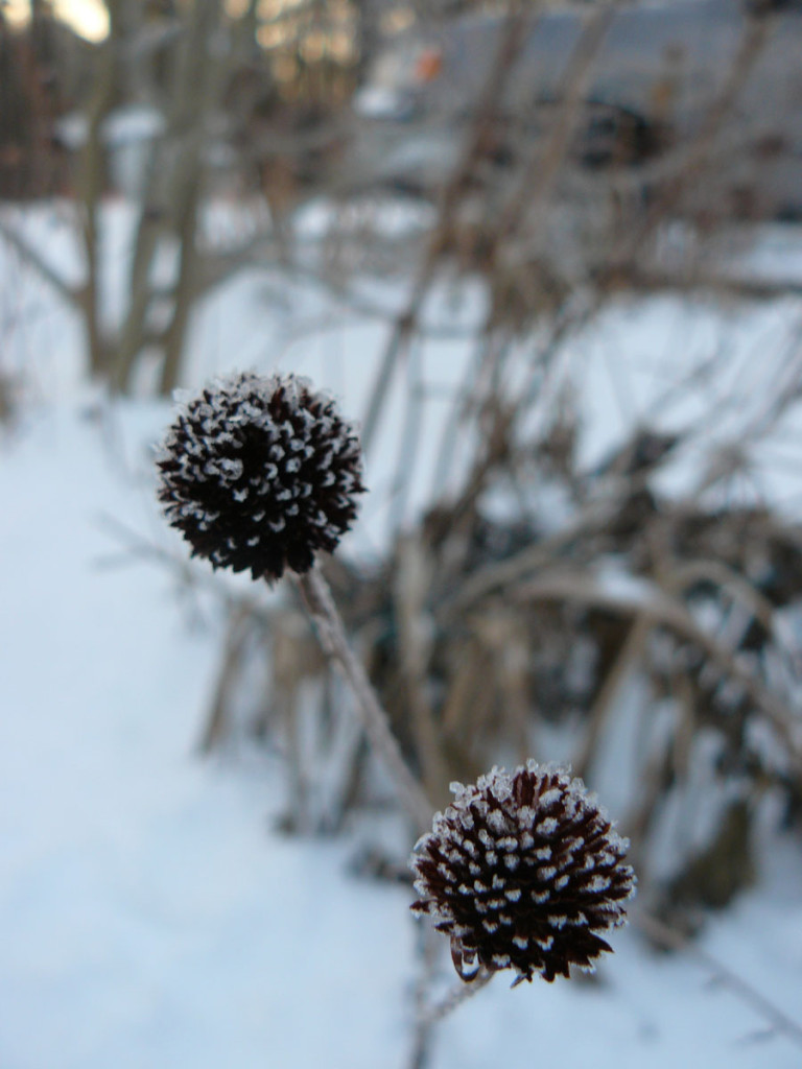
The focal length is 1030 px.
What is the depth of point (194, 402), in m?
0.10
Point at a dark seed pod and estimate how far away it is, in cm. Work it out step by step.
Location: (522, 875)
Endpoints: (449, 806), (608, 949)
Span in the image = √((608 - 449)² + (949 - 806)²) = 214 px
Real span ≈ 1.9 cm
Distance = focal length × real span / span in the image = 1030 × 1.9 / 214 = 9.1 cm
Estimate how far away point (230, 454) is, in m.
0.10
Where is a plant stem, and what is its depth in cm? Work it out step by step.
Location: (362, 694)
Endpoints: (305, 574), (427, 829)
Span in the image = √((427 - 305)² + (829 - 574)²) = 283 px
Real span ≈ 3.1 cm
Distance = focal length × real span / span in the image = 1030 × 3.1 / 283 = 11.3 cm
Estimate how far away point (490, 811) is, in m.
0.09
